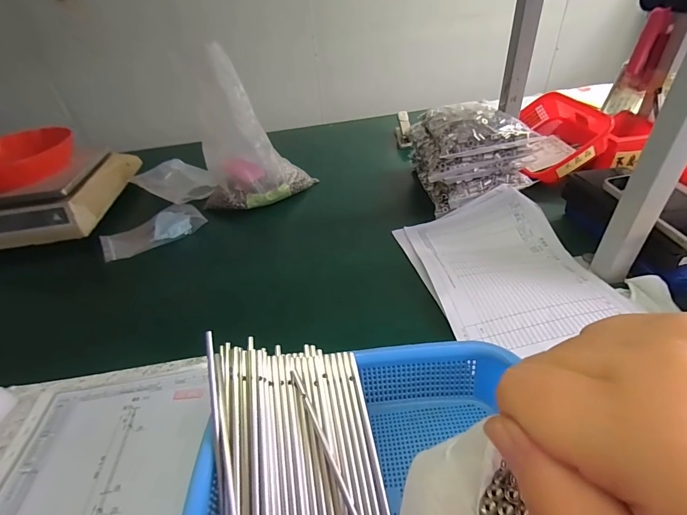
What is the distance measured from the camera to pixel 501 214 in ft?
1.863

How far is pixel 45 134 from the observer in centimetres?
78.3

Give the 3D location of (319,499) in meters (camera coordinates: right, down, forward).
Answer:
(-0.019, 0.192, 0.278)

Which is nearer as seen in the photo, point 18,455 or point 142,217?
point 18,455

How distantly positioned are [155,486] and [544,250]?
0.560 meters

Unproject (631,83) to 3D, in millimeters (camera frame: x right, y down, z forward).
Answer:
(542, -328, 659)

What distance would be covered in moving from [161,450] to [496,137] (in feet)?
1.939

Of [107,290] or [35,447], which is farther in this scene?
[107,290]

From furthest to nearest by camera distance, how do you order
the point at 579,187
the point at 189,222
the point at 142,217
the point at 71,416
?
the point at 142,217
the point at 189,222
the point at 579,187
the point at 71,416

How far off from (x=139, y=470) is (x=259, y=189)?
0.480 meters

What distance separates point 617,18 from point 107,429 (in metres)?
1.918

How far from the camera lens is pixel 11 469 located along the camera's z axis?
1.111 feet

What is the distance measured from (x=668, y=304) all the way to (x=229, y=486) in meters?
0.497

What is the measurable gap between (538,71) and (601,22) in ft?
0.853

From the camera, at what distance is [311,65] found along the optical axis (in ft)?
4.811

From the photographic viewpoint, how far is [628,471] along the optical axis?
8.4cm

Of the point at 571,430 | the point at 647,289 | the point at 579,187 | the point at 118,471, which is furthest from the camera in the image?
the point at 579,187

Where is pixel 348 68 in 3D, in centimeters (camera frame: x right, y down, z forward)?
(2.1, -83.0, 154.2)

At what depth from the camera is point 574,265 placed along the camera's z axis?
488mm

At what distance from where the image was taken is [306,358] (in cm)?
33.7

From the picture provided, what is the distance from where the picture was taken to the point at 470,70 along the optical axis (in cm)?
155.4

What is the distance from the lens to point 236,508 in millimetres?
266
